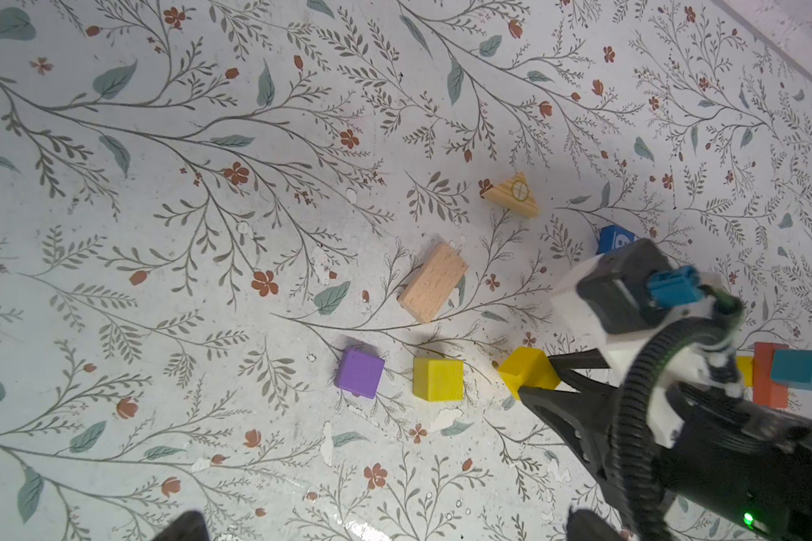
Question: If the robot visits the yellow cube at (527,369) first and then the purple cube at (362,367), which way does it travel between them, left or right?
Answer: left

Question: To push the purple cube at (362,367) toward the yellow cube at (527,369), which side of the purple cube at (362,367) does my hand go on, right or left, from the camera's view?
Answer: left

